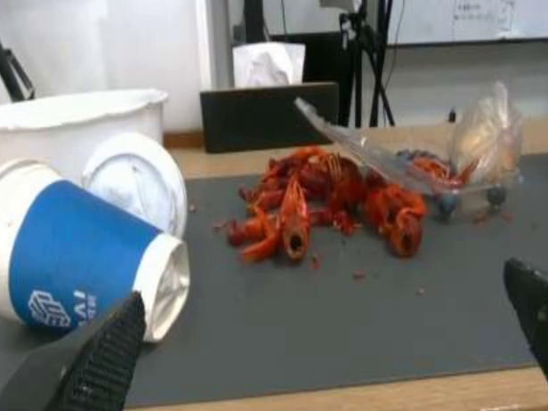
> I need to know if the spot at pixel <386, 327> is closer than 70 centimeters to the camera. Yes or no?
Yes
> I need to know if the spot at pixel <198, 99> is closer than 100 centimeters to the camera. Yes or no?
Yes
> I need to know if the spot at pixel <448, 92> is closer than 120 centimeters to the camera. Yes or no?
No
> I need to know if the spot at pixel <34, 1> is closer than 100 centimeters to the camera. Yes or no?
Yes
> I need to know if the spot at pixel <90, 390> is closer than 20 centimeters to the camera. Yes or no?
Yes
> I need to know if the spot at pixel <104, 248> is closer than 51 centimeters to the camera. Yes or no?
Yes
